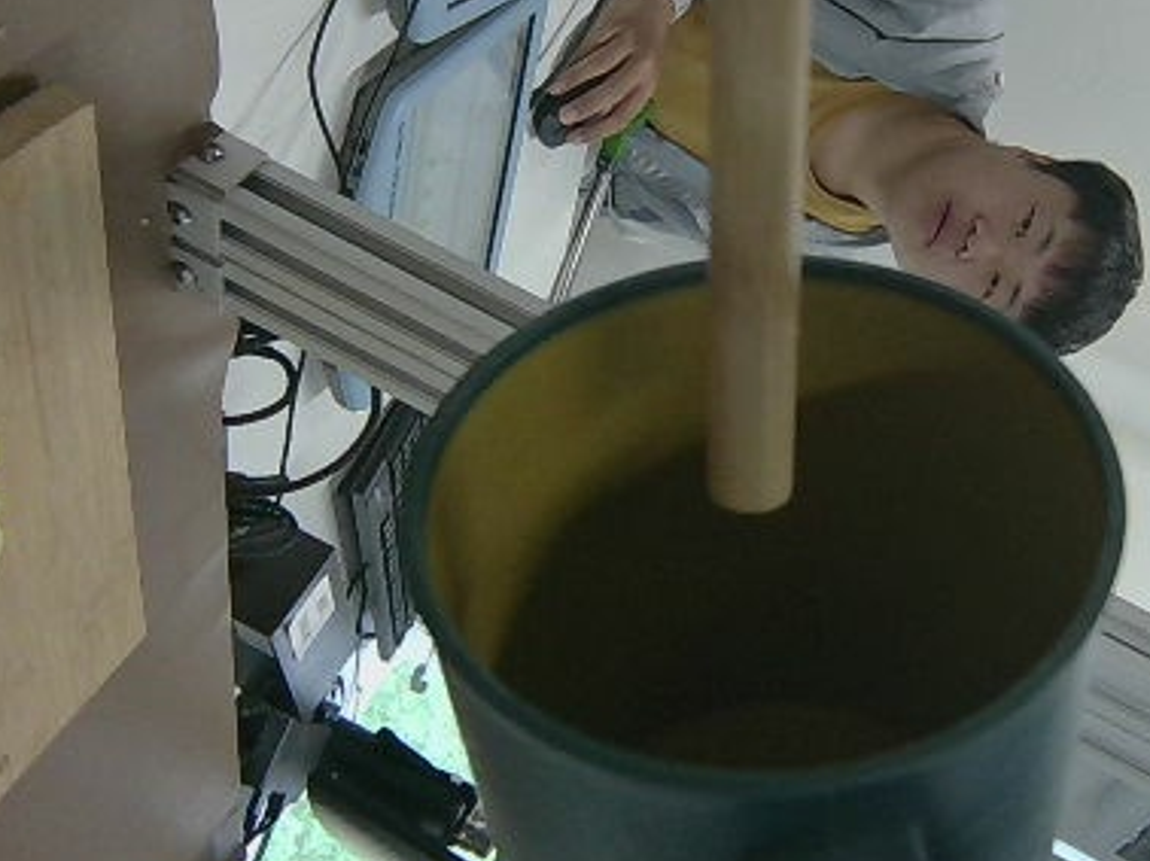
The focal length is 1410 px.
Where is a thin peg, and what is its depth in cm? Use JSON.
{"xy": [756, 104], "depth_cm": 14.2}
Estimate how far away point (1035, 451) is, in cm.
17.2
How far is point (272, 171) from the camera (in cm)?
52.3
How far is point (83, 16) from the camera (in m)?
0.43
